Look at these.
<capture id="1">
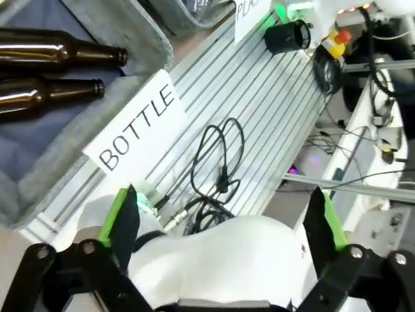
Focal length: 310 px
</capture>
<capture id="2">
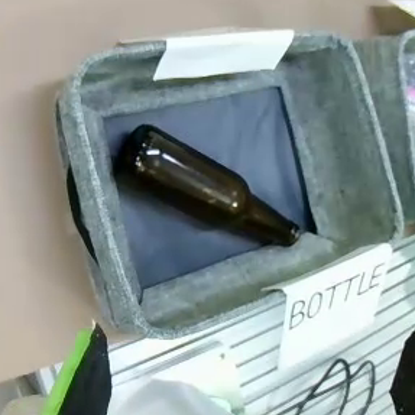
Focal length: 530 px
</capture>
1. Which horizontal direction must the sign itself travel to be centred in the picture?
Left.
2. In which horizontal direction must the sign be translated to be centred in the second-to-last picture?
Right.
